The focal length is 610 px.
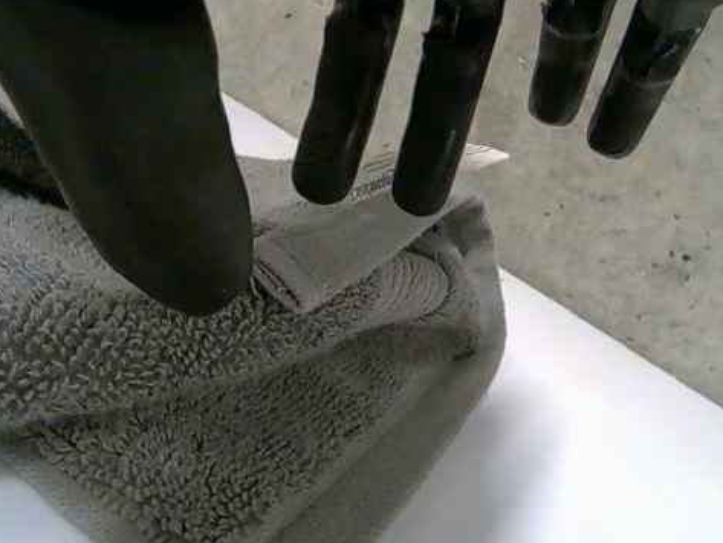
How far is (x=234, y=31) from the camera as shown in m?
0.631

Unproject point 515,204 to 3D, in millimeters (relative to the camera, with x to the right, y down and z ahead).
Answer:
(125, -54, 486)

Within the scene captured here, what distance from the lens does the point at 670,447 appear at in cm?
30.6

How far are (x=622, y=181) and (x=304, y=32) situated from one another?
0.329 metres

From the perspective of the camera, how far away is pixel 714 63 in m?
0.409

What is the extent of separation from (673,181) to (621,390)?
0.169 meters

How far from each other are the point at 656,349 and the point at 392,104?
0.981 ft

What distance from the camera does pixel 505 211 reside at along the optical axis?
1.612 ft

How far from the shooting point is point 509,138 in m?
0.486

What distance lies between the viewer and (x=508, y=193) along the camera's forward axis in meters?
0.489

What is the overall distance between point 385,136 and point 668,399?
31.7cm

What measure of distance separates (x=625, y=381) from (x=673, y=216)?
0.445 feet

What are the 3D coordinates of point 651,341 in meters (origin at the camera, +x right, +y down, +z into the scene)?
(0.214, 0.052, 0.437)

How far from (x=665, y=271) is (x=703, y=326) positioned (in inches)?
1.83

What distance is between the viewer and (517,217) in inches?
19.14

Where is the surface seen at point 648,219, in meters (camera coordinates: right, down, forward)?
(0.211, -0.038, 0.435)

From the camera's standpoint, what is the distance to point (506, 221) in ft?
1.611

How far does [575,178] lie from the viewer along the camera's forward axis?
46.1cm
